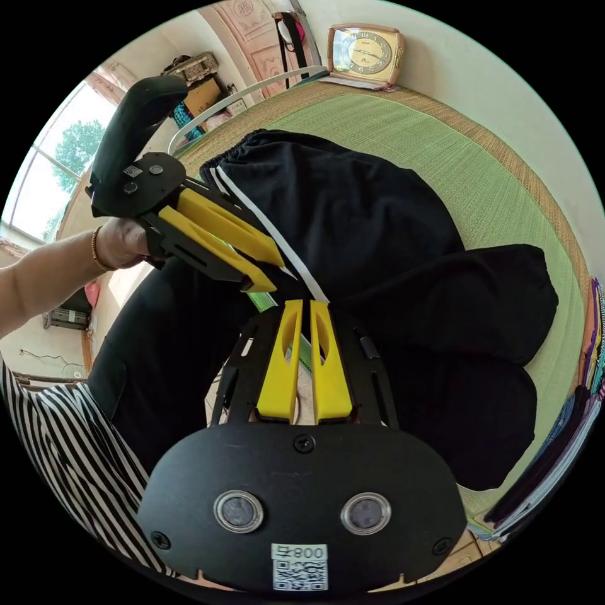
distance camera the surface at (365, 380)
Answer in cm. Reply in plain English.
It's about 7.0 cm away.
Determine whether the surface at (357, 460) is located at a distance greater than 9 cm from the camera.
no
need distance the surface at (355, 383) to the surface at (371, 404)
Answer in cm. Reply in plain English.
Looks like 1.1 cm.
